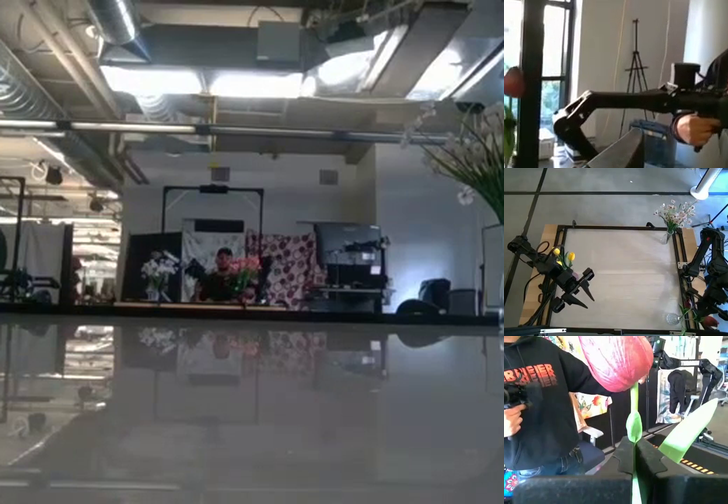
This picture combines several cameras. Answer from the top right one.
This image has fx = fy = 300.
- The spot at x=581, y=76 is how far from the camera? Give it in feet. Number only.
= 11.9
- Does the spot at x=588, y=45 lie beyond 9 feet of the camera? (Y/N)
= Y
- camera to the spot at x=595, y=73 distance pls
Give it in feet. Number only.
= 12.1
- Estimate the distance that separates the spot at x=595, y=73 and the spot at x=531, y=2. Give it in feet. Number only.
= 10.2
- How far is the spot at x=581, y=76 located from the spot at x=632, y=77? Give it in feet. Number only.
= 2.1
- State how much farther from the camera the spot at x=632, y=77 is than the spot at x=531, y=2. Give it in feet. Number only.
= 10.7
- What is the depth value of the spot at x=614, y=39? Give it in feet. Number only.
= 12.1
- Depth to the spot at x=661, y=35, please. Give it in feet. Number only.
= 12.4
